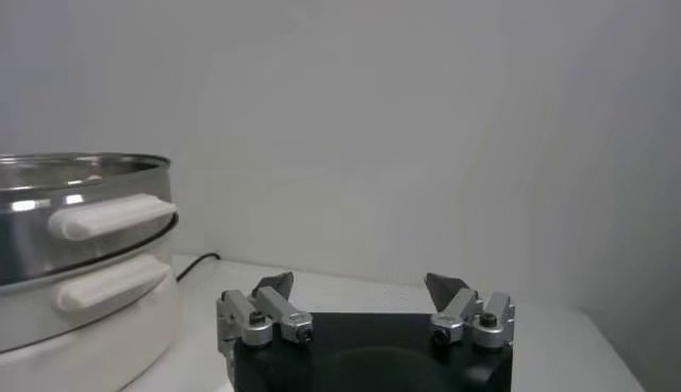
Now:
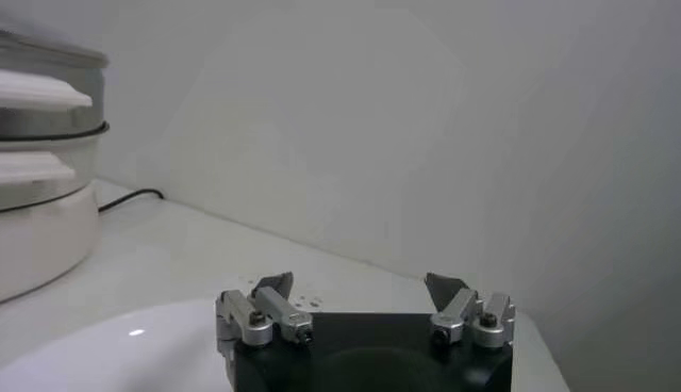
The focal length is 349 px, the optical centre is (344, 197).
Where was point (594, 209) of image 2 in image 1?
[625, 202]
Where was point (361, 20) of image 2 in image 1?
[372, 73]
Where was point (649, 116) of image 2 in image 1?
[660, 109]
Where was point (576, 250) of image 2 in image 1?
[615, 244]
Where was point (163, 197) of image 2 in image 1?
[219, 258]
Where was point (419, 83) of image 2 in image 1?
[435, 118]
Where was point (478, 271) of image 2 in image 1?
[524, 277]
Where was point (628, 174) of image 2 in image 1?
[651, 165]
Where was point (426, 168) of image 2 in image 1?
[456, 192]
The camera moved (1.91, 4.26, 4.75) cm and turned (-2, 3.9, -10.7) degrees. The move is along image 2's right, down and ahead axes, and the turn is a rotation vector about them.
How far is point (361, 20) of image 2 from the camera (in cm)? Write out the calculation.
In image 1: (372, 73)
Lens distortion: small
With the camera's turn undone = (372, 73) rotated by (2, -3.9, 10.7) degrees = (372, 65)
Parallax in y = 65 - 20 = 45 px
Pixels from centre = 65 - 197 = -132 px
Depth = (focal length × move down - pixels from centre × move ahead) / parallax = (349 × 4.26 - (-132) × 4.75) / 45 = (1486.74 - (-627)) / 45 = 2113.74 / 45 = 47.0 cm
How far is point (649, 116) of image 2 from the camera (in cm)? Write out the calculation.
In image 1: (660, 109)
Lens distortion: small
With the camera's turn undone = (660, 109) rotated by (2, -3.9, 10.7) degrees = (632, 157)
Parallax in y = 157 - 116 = 41 px
Pixels from centre = 157 - 197 = -40 px
Depth = (focal length × move down - pixels from centre × move ahead) / parallax = (349 × 4.26 - (-40) × 4.75) / 41 = (1486.74 - (-190)) / 41 = 1676.74 / 41 = 40.9 cm
